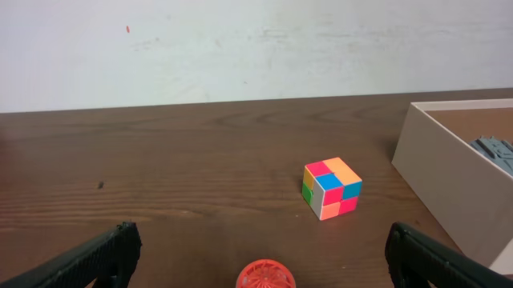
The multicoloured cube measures 7 centimetres across.
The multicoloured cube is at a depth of 29 centimetres.
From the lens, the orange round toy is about 23 centimetres away.
